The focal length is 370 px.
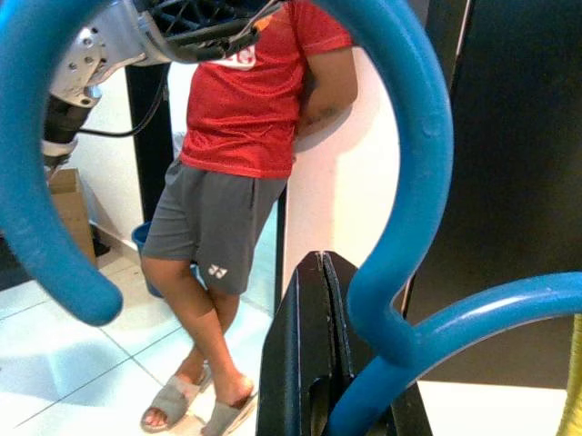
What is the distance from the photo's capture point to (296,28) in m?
0.74

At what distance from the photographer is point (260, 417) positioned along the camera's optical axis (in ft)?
0.23

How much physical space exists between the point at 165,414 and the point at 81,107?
1.11m

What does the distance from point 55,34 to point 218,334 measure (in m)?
1.03

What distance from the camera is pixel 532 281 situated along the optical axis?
6.3cm

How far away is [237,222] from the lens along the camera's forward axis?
2.806 feet

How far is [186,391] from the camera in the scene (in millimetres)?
1166

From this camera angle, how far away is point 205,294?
98.1 centimetres

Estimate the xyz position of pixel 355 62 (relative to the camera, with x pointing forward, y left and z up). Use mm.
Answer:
(822, -147, 335)

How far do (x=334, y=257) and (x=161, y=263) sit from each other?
0.89 m

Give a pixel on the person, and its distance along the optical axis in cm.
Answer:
(240, 136), 81.2 cm

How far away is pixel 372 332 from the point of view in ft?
0.18

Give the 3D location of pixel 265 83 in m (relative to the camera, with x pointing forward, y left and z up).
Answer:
(0.774, 0.051, 0.272)

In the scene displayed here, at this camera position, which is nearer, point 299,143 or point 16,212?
point 16,212

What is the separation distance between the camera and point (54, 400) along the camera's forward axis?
1232 millimetres

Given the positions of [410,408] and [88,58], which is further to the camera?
[88,58]

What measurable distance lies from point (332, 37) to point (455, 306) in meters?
0.76

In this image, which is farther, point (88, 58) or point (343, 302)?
point (88, 58)
